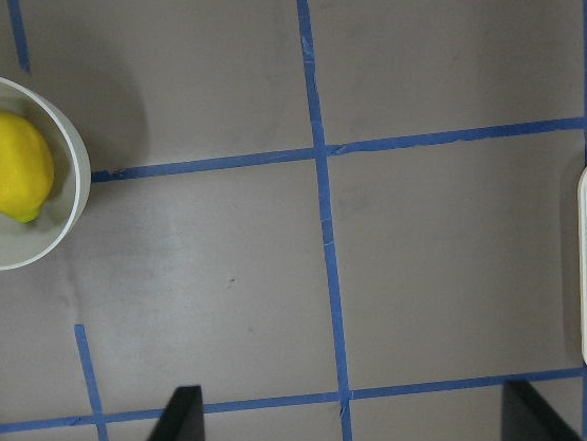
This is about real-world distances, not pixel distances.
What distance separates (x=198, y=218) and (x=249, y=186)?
5.6 cm

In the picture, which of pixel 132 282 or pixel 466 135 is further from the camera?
pixel 132 282

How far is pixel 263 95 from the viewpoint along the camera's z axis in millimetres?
428

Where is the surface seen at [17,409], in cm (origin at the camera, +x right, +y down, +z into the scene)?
(-27.7, 19.0, 50.5)

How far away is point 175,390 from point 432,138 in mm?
345

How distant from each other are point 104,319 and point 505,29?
0.448 metres

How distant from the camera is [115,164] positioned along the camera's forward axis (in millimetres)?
448

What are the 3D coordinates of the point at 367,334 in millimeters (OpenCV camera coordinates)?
(71, 110, 471)

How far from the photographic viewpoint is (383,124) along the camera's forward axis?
428 mm

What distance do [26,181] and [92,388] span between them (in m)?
0.220

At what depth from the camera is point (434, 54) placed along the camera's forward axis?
41.4 cm

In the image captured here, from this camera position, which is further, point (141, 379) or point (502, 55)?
point (141, 379)

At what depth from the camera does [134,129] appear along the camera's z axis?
0.440m

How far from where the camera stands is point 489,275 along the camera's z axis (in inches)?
17.83

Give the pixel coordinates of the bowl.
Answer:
[66, 212]

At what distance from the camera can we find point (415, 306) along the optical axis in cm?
46.3

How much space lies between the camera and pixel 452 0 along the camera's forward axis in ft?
1.326

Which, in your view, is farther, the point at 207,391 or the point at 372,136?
the point at 207,391
